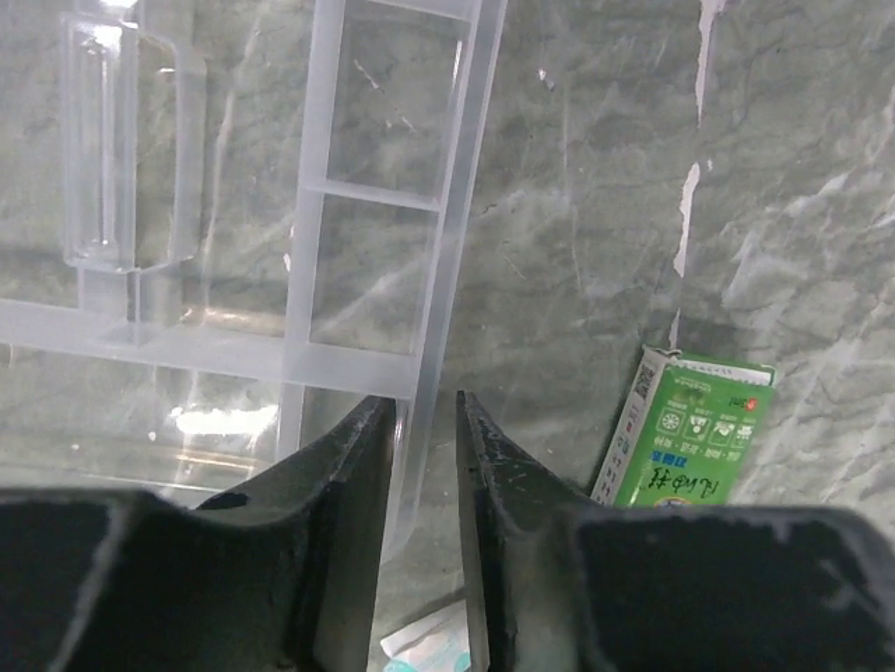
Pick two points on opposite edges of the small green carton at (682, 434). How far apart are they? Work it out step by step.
Real size ≈ 3.5 cm
Edge pixels: (623, 413), (744, 456)
Apparent size = √((744 - 623)² + (456 - 413)²) = 128 px
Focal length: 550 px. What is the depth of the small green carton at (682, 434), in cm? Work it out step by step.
Depth = focal length · real size / apparent size = 550 · 3.5 / 128 = 15.0 cm
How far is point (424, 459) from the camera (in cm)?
16.8
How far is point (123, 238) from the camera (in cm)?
14.4
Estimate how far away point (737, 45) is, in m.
0.139
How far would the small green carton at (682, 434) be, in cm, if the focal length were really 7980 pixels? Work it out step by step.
Depth = focal length · real size / apparent size = 7980 · 3.5 / 128 = 218.2 cm
